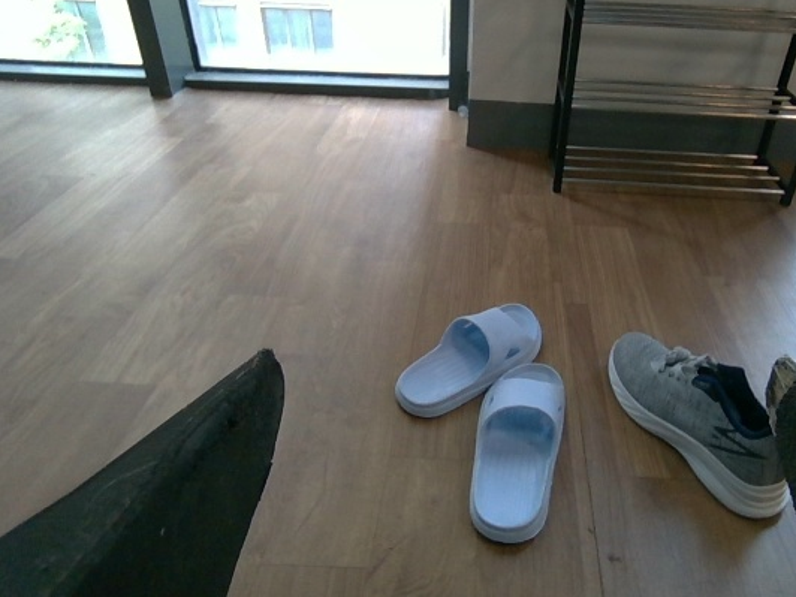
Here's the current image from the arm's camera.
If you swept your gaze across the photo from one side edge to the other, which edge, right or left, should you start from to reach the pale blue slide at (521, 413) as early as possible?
right

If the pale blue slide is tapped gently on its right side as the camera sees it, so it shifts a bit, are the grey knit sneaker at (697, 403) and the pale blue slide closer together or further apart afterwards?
further apart

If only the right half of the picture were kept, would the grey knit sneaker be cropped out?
no

